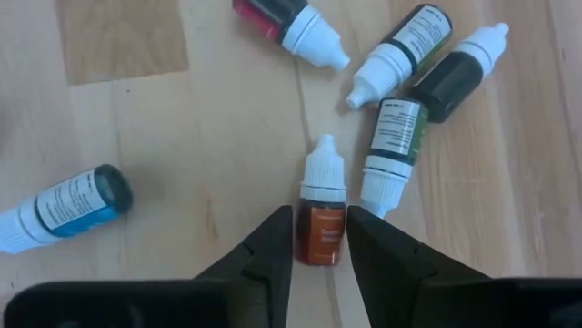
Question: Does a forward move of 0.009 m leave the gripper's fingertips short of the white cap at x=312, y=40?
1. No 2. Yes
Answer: 2

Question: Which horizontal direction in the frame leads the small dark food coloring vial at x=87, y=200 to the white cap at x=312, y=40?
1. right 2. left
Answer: 1

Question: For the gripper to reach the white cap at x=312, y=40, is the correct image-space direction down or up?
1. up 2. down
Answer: 1

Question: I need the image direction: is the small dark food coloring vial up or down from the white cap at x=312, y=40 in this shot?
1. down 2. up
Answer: 1

